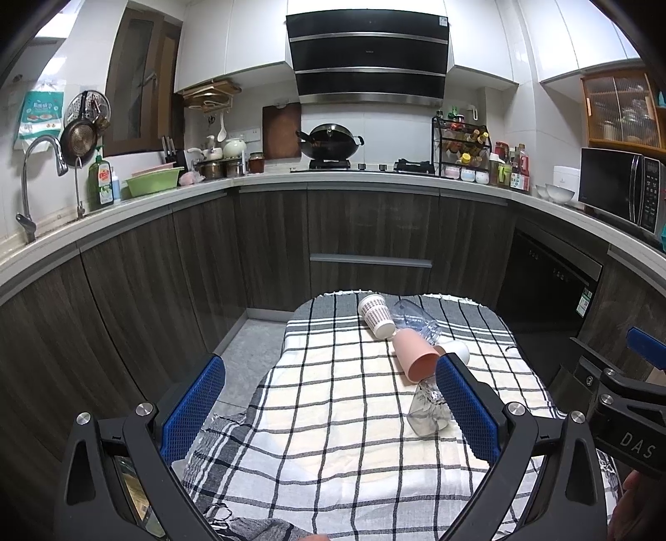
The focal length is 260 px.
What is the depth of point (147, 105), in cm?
94.4
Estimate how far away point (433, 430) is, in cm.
34.4
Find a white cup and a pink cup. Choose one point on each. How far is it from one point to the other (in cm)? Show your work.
White cup: pixel (373, 308), depth: about 60.0 cm
Pink cup: pixel (417, 357), depth: about 42.7 cm
Gap across the image: about 9.0 cm
Depth gap = 60.0 - 42.7 = 17.3 cm
Total distance = sqrt(gap across the image^2 + depth gap^2) = sqrt(9.0^2 + 17.3^2) = 19.5 cm
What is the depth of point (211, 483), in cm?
23.3
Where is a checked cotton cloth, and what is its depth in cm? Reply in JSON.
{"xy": [324, 453], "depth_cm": 32.2}
